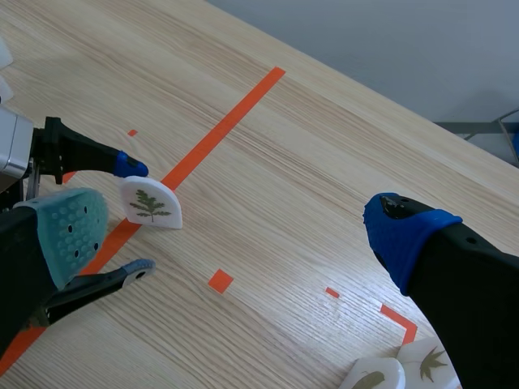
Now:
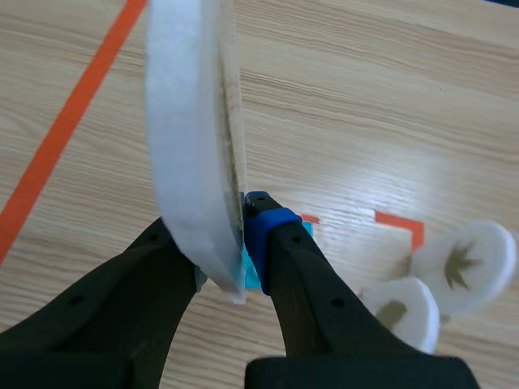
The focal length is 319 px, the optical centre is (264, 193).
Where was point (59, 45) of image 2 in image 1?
[196, 111]
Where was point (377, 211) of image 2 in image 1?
[384, 305]
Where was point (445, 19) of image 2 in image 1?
[480, 172]
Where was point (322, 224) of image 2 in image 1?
[340, 299]
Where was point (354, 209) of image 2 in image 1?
[367, 297]
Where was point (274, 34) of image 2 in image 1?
[345, 147]
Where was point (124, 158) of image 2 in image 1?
[217, 205]
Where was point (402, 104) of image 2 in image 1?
hidden
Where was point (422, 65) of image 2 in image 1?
[451, 203]
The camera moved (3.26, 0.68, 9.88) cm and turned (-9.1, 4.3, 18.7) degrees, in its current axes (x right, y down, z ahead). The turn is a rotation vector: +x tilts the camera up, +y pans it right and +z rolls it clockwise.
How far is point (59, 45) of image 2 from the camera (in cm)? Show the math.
Match in image 1: (196, 111)
Lens distortion: small
Without the rotation = (196, 111) rotated by (9.1, -4.3, -18.7) degrees = (134, 85)
Disparity in x = 134 − 59 = 75 px
Pixels from centre = 134 − 264 = -130 px
Depth = (focal length × move right − pixels from centre × move ahead) ÷ disparity = (319 × 3.26 − (-130) × 9.88) ÷ 75 = (1039.94 − (-1284.4)) ÷ 75 = 2324.34 ÷ 75 = 31.0 cm
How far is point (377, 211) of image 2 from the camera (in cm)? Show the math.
Match in image 1: (384, 305)
Lens distortion: small
Without the rotation = (384, 305) rotated by (9.1, -4.3, -18.7) degrees = (374, 212)
Disparity in x = 374 − 377 = -3 px, too small to triangulate
Estimated depth ≈ 26.6 cm
